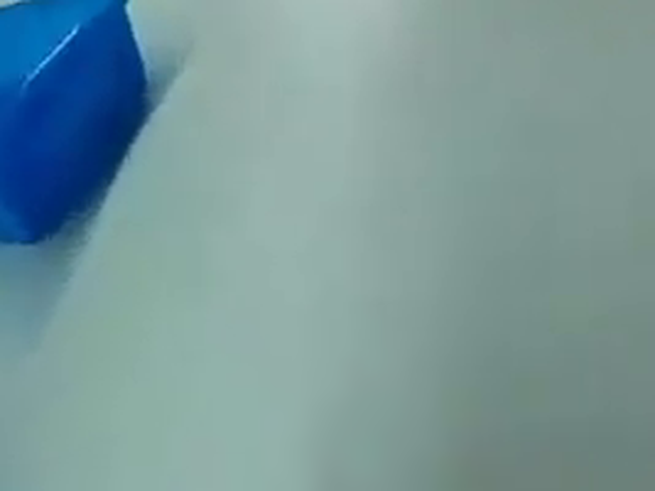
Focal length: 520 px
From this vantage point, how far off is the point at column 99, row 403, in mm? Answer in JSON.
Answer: {"answer_mm": 148}
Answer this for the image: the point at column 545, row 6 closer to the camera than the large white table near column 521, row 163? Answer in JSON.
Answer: {"answer": false}
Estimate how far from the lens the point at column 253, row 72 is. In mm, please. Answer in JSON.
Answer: {"answer_mm": 235}
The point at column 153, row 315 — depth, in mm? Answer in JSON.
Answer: {"answer_mm": 165}
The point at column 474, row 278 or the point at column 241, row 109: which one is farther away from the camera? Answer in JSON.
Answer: {"answer": "point at column 241, row 109"}
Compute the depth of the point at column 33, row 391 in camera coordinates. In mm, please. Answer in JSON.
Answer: {"answer_mm": 152}
